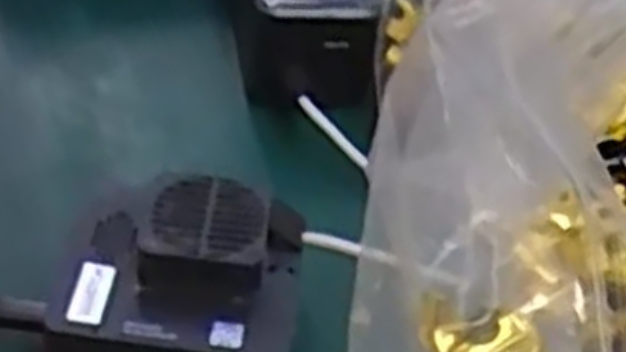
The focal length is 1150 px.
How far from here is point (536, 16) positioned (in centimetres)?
36.2

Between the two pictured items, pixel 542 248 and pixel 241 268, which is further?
pixel 542 248

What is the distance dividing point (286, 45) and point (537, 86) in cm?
14.0

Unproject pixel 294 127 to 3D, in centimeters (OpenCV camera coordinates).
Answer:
(-0.8, -2.0, 48.6)

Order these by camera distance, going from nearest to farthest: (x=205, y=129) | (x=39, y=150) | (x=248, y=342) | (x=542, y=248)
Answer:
1. (x=248, y=342)
2. (x=542, y=248)
3. (x=39, y=150)
4. (x=205, y=129)

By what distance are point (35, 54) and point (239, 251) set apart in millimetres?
194

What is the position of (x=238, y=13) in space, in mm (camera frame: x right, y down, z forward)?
(-35, -77, 538)

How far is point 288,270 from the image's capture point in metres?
0.380

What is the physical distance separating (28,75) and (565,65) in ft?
0.795

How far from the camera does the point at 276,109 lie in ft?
1.597

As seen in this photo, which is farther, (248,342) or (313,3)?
(313,3)

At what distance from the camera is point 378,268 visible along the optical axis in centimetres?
37.4

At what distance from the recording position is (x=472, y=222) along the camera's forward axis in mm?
382

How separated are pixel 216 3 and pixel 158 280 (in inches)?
8.59

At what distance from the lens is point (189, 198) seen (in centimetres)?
37.9

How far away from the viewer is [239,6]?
0.539 meters

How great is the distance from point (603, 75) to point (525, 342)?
0.296ft

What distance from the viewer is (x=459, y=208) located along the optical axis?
38.3cm

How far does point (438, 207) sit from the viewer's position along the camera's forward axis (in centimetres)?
38.0

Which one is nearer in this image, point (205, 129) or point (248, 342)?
point (248, 342)

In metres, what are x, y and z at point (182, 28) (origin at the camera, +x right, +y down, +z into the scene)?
(-0.061, -0.070, 0.541)

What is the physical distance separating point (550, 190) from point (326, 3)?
142 mm

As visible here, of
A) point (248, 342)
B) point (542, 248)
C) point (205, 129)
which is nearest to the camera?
point (248, 342)
